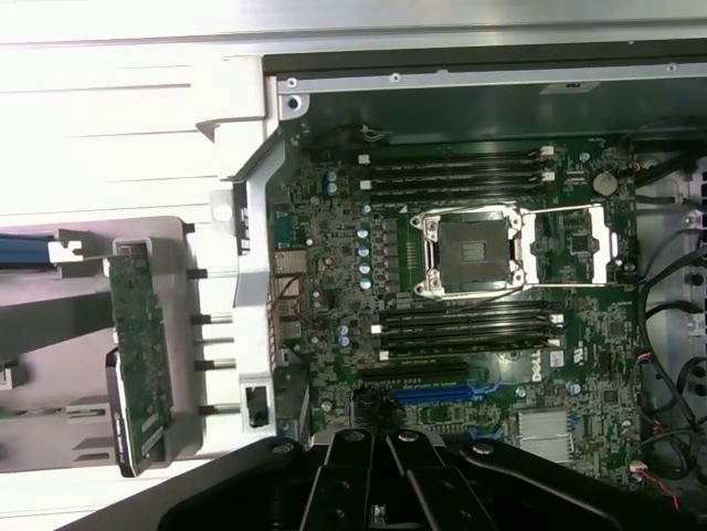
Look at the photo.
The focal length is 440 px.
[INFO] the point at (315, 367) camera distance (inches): 14.2
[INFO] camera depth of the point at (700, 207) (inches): 14.6
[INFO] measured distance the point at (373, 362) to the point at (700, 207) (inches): 12.3
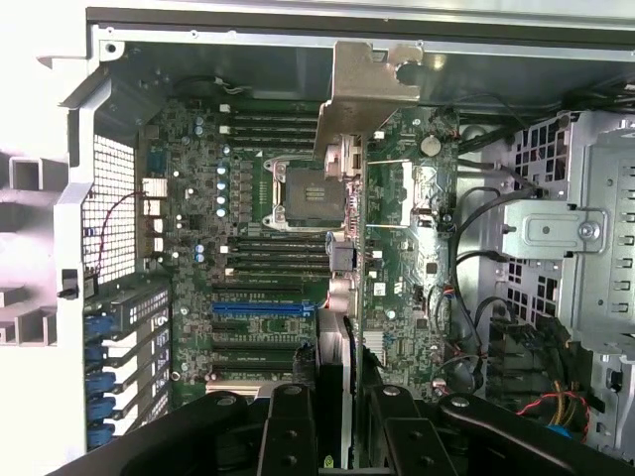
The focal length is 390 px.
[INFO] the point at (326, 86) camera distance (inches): 13.3
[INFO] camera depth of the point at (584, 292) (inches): 12.7
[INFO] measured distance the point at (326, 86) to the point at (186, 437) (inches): 12.3
